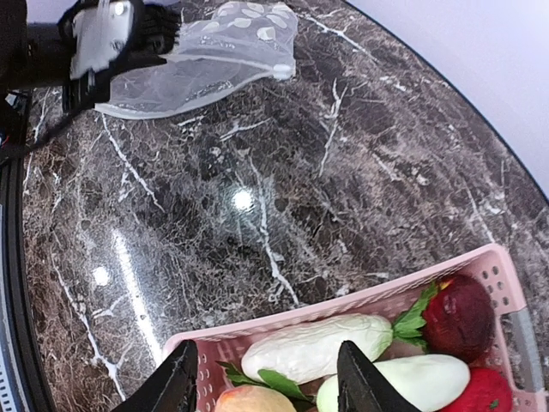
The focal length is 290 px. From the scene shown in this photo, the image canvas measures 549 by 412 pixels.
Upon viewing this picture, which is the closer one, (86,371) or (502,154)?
(86,371)

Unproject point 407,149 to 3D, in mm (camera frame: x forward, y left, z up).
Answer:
(336, -177, 71)

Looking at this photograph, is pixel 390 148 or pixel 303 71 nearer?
pixel 390 148

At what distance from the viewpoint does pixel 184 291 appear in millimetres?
293

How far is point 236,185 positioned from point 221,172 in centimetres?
2.7

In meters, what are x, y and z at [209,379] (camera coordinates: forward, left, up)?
(0.230, 0.051, -0.155)

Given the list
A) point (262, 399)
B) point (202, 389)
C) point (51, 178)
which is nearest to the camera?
point (262, 399)

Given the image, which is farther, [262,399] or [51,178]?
[51,178]

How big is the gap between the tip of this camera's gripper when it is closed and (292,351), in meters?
0.139

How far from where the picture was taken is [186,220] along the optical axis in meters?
0.326

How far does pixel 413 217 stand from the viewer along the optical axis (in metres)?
0.300

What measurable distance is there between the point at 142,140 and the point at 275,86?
0.205 m

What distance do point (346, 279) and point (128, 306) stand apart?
238 millimetres

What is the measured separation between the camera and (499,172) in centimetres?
31.0

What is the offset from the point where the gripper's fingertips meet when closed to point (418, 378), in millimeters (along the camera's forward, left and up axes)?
(90, -119, -84)

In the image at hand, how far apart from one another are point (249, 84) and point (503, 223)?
396 mm

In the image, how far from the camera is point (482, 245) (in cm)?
27.7

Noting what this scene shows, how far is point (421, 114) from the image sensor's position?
14.09 inches

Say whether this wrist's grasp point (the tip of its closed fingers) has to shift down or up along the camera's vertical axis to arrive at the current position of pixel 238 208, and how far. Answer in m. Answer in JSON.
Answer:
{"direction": "up", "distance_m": 0.050}

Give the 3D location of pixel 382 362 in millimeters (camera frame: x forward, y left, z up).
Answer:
(211, -97, -131)

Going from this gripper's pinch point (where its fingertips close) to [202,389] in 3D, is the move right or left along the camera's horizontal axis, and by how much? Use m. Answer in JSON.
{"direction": "left", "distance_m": 0.055}

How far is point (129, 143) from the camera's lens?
0.386 metres

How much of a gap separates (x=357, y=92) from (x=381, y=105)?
0.129ft

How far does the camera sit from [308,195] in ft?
1.065

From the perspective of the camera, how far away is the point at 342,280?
28.2 centimetres

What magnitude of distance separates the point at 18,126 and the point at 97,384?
0.517 metres

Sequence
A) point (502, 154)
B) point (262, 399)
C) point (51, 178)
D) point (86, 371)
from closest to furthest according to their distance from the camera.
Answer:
point (262, 399), point (86, 371), point (502, 154), point (51, 178)
